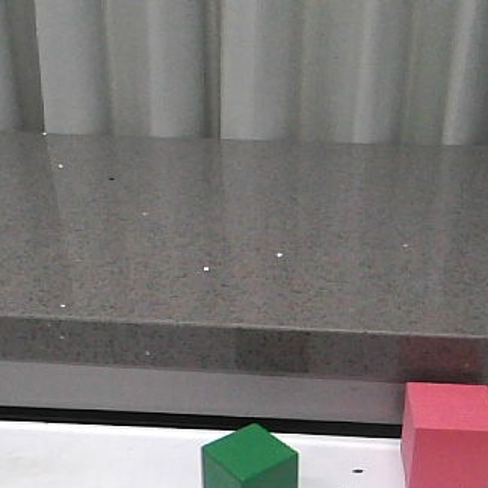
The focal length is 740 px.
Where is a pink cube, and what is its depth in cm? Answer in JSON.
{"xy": [452, 438], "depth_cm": 49.9}
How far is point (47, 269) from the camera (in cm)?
65.3
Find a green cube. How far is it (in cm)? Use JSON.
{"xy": [251, 469], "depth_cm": 47.5}
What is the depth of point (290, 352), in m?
0.564
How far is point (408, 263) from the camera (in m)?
0.674
